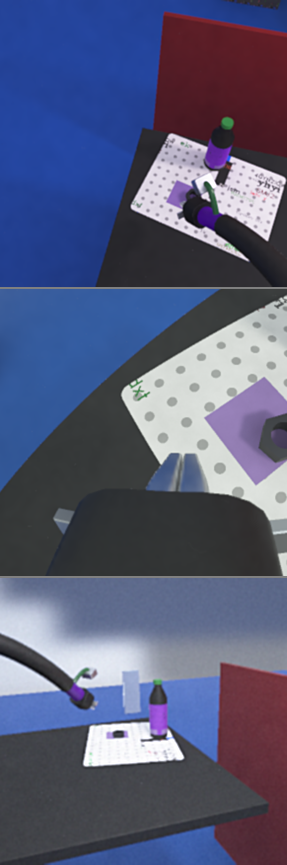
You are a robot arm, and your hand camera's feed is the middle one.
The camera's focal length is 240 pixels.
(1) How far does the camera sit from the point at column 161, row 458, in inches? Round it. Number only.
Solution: 9
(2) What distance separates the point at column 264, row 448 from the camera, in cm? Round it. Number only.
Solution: 19
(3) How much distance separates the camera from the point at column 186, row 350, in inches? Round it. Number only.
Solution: 10
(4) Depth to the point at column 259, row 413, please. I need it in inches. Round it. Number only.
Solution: 8
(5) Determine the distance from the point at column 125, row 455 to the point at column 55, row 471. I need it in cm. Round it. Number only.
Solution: 9
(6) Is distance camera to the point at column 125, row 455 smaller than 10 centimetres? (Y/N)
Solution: N.
